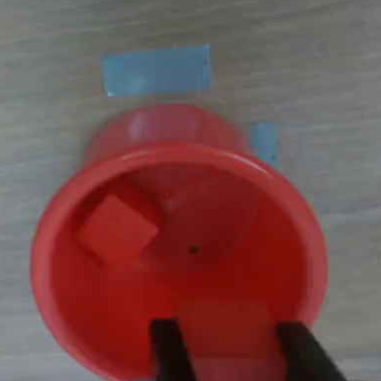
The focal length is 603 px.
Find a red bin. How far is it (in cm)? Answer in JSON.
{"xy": [176, 174], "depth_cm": 25.8}
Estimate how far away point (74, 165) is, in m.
0.265
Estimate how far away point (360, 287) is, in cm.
27.8
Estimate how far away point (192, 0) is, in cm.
23.6
